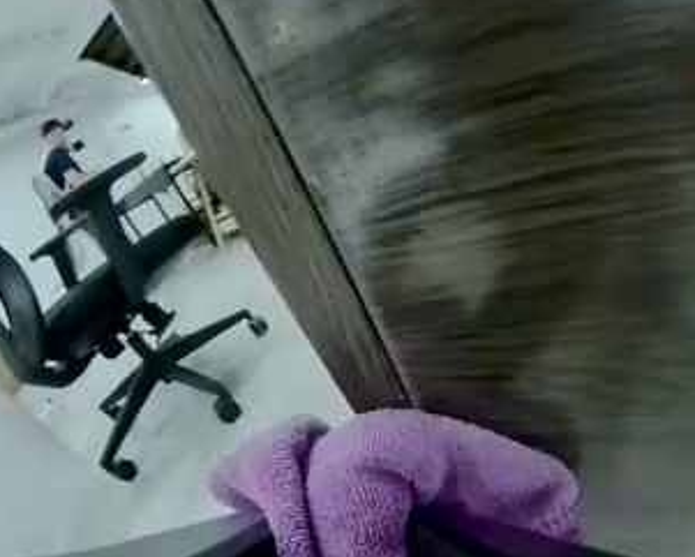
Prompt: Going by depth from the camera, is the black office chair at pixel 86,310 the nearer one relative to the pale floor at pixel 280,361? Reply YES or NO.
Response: YES

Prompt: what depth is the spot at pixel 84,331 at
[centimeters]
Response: approx. 64.9 cm

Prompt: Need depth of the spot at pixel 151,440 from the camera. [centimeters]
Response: approx. 88.0 cm

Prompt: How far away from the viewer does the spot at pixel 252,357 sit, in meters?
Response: approx. 1.037 m

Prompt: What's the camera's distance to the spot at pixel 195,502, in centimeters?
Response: approx. 61.9 cm

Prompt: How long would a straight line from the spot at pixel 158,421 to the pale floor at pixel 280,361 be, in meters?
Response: approx. 0.448 m

